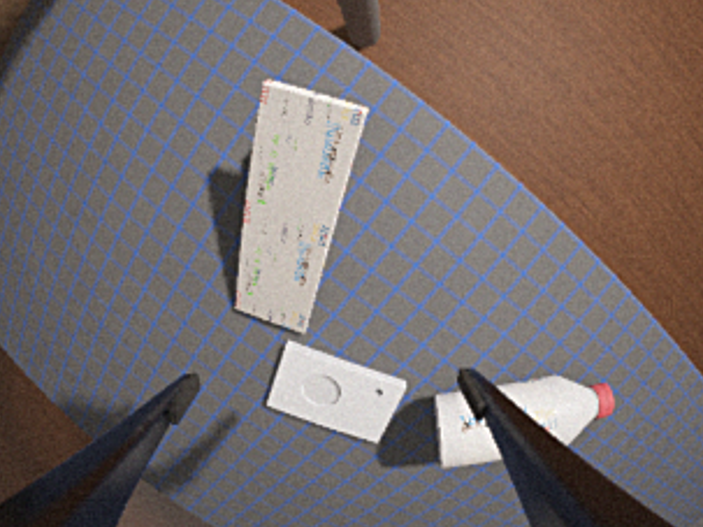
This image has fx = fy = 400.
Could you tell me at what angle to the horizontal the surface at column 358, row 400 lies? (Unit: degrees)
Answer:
~0°.
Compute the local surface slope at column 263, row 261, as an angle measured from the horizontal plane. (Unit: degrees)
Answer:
~23°.
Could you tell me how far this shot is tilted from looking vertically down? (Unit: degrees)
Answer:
~17°.
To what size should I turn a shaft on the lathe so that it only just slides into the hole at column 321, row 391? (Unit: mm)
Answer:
~33 mm.
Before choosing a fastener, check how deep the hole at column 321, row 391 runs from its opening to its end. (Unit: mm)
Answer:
~4 mm.
